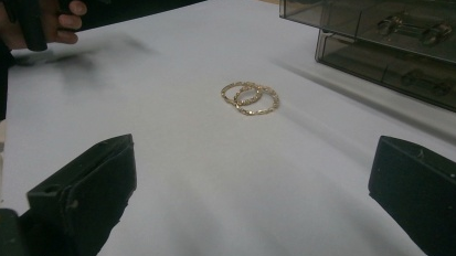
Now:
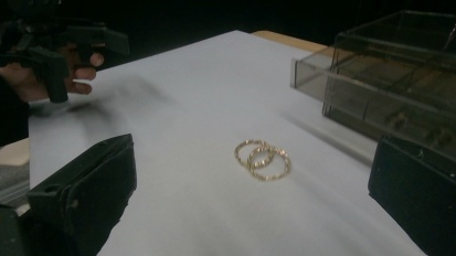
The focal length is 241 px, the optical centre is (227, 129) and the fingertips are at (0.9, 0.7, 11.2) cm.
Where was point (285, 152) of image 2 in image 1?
[273, 90]
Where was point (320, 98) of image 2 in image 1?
[315, 25]
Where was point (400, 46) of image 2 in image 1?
out of view
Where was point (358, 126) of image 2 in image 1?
[353, 68]
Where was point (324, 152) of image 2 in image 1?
[315, 91]
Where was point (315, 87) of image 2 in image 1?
[308, 16]
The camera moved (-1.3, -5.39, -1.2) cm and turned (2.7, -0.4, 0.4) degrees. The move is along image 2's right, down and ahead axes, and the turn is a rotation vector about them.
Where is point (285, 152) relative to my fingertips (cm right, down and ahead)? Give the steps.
Match in image 1: (273, 90)
Lens distortion: small
Without the rotation = (273, 90) rotated by (-2.7, 0.4, -0.4) degrees = (274, 101)
Shift in y = 101 - 152 = -51 px
Pixels from centre = 101 - 129 = -28 px
Depth = (focal length × move down - pixels from centre × move ahead) / shift = (241 × (-5.39) - (-28) × (-1.2)) / (-51) = (-1298.99 - 33.6) / (-51) = -1332.59 / (-51) = 26.1 cm
Right of the camera = (x - centre x) × depth / focal length = (285 - 227) × 26.1 / 241 = 6.3 cm
Down from the camera = (y - centre y) × depth / focal length = (152 - 129) × 26.1 / 241 = 2.5 cm
From the fingertips = (right, down, depth) - fingertips = (6.3, 2.5, 26.1) - (0.9, 0.7, 11.2) = (5.4, 1.8, 14.9) cm
Between the fingers? no
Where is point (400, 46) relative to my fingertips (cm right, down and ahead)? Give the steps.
Match in image 1: out of view, so can't triangulate
Estimated depth ≈ 20.9 cm
Right of the camera ≈ 15.2 cm
Down from the camera ≈ -7.3 cm
From the fingertips = (right, down, depth) - fingertips = (15.2, -7.3, 20.9) - (0.9, 0.7, 11.2) = (14.3, -8.0, 9.7) cm
Between the fingers? no
